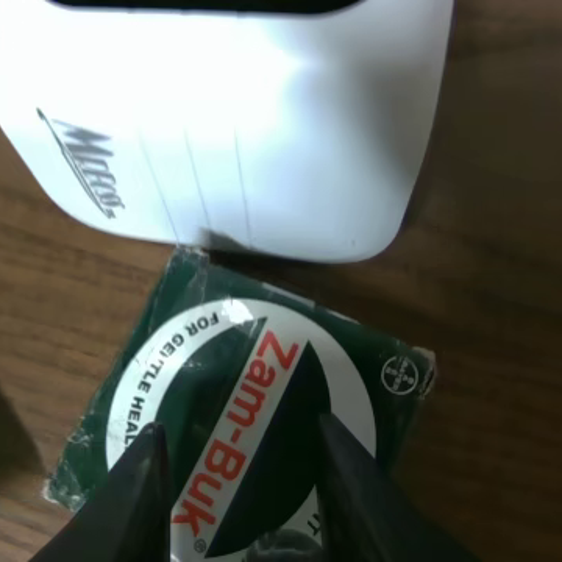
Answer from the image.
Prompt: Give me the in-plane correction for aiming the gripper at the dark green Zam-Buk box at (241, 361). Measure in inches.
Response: Lining the jaws up with the dark green Zam-Buk box requires a translation of 0.1 in right and 0.4 in up.

